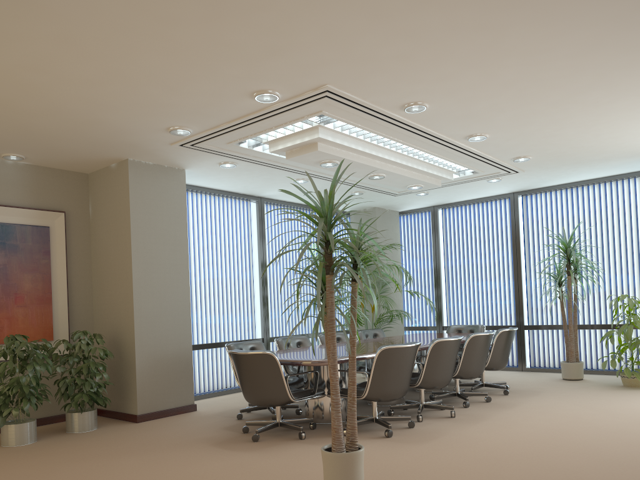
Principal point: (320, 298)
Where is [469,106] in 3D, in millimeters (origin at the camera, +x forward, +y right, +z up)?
(5139, 1390, 1791)

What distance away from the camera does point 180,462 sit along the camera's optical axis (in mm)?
4541

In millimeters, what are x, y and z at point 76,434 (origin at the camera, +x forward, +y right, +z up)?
(5839, -2579, -1435)

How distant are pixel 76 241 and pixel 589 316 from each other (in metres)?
7.62

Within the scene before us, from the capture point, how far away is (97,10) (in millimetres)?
3266

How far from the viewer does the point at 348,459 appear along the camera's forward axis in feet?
10.2

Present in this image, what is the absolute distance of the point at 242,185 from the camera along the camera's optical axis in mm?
7959

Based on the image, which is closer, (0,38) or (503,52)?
(0,38)

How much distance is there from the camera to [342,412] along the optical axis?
19.3ft

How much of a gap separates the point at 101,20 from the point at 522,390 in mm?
6435

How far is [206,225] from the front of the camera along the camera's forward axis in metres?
8.19

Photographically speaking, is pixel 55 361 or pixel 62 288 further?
pixel 62 288

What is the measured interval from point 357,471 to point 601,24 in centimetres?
332

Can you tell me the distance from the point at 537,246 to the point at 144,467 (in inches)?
287

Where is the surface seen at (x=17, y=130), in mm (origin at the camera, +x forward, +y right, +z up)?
(5257, -2883, 1606)

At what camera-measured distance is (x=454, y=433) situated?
5.15 metres

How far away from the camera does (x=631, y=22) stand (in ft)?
12.1

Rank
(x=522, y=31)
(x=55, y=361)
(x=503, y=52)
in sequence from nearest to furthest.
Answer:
(x=522, y=31) → (x=503, y=52) → (x=55, y=361)

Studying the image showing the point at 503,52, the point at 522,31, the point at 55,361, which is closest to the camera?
the point at 522,31

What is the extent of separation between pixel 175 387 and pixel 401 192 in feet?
15.4

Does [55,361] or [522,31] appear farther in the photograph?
[55,361]

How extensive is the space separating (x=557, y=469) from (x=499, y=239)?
20.7ft

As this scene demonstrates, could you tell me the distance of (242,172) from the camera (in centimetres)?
721
